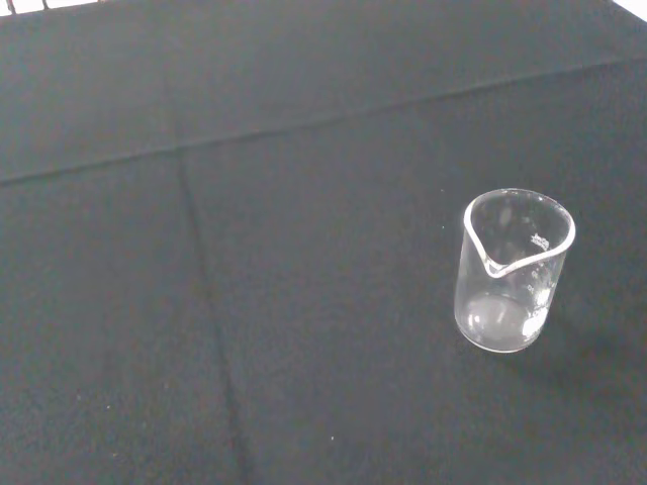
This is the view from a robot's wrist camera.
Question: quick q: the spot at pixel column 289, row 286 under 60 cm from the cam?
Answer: yes

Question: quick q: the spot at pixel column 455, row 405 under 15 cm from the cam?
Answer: no

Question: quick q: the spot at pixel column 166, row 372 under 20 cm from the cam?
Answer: no

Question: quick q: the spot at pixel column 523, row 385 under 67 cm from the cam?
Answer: yes

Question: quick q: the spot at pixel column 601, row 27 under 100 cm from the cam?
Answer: yes

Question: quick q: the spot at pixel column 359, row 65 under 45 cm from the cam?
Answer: no

